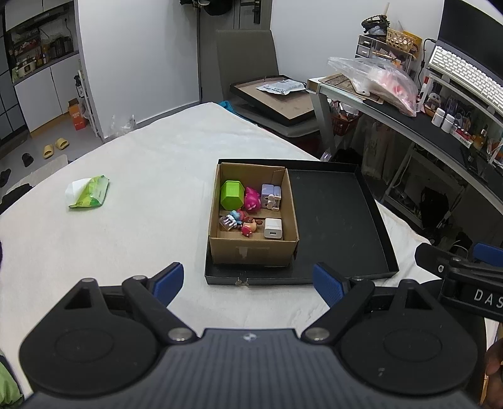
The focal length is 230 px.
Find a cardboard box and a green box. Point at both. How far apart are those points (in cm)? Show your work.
Cardboard box: at (231, 247), depth ≈ 38.5 cm
Green box: at (233, 191), depth ≈ 49.8 cm
Offset in the image plane ≈ 10.3 cm
Depth offset = 49.8 − 38.5 = 11.3 cm
Distance = √(offset in the image plane² + depth offset²) = √(10.3² + 11.3²) = 15.3 cm
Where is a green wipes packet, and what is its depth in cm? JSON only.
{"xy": [88, 192], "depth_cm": 51.1}
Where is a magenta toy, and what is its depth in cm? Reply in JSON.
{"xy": [252, 198], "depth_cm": 50.5}
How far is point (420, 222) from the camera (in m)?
0.771
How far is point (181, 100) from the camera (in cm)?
174.4
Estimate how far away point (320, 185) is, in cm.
60.8
